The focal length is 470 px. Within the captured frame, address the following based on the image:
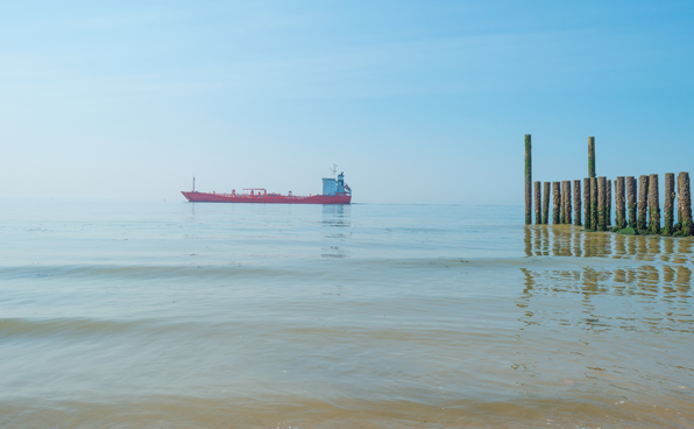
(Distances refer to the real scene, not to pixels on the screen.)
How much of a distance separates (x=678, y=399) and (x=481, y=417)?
138 cm

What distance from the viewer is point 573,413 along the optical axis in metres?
2.81

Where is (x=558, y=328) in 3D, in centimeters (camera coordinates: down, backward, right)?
(124, -499, 230)

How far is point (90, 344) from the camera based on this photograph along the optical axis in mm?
4821

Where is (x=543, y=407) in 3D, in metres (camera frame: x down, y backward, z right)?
(1.23, -2.92, 1.25)

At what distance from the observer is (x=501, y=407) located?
9.64 feet

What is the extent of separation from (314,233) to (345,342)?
59.3ft

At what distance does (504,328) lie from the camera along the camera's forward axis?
5.06 meters

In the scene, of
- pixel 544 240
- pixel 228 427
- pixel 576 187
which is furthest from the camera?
pixel 576 187

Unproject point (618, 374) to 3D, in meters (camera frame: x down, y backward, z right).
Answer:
(1.22, -3.47, 2.07)

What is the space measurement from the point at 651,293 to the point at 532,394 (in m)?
4.99

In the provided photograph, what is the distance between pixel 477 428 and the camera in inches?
105

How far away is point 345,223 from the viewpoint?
3264 cm

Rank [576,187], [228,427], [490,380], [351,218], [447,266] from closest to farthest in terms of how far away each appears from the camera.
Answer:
[228,427], [490,380], [447,266], [576,187], [351,218]

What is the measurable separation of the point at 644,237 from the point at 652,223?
974mm

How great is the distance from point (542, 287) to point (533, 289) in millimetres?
285

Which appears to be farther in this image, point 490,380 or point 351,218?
point 351,218

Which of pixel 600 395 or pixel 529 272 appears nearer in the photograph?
pixel 600 395

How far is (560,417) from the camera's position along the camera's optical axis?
2.76 metres

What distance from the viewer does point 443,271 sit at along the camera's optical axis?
388 inches

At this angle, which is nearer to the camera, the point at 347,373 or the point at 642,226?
the point at 347,373

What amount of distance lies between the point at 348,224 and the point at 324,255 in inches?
711

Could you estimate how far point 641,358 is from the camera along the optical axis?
3857mm
